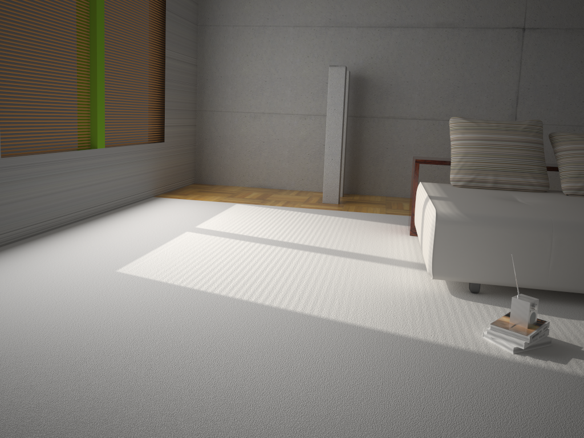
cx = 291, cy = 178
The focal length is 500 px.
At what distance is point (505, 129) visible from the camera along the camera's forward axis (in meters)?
4.35

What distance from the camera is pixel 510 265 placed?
3.02 metres

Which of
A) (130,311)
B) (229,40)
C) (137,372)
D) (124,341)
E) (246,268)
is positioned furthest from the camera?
(229,40)

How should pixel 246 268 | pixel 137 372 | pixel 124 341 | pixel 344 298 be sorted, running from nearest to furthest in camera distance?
pixel 137 372, pixel 124 341, pixel 344 298, pixel 246 268

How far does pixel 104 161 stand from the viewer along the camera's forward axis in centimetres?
509

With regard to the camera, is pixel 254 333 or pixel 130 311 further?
pixel 130 311

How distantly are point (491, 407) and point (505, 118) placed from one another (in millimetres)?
5464

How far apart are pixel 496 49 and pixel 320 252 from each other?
4.26 metres

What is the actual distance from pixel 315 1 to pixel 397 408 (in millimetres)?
6062

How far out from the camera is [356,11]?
6.87 m

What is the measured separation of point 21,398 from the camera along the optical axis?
1.83m

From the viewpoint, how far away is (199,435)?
5.46 ft

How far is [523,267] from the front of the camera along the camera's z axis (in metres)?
3.01

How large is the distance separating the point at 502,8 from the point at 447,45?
2.64 ft

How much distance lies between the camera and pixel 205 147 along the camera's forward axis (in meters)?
7.49

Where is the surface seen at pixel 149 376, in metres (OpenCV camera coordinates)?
(-0.57, 0.79, 2.02)

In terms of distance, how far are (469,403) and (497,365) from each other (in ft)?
1.27

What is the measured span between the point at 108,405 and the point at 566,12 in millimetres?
6841

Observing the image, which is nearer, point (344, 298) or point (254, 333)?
point (254, 333)

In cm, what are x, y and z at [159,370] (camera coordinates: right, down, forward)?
(-54, 79, 207)

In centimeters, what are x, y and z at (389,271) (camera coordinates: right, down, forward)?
(69, 65, 357)

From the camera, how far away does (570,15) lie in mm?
6398
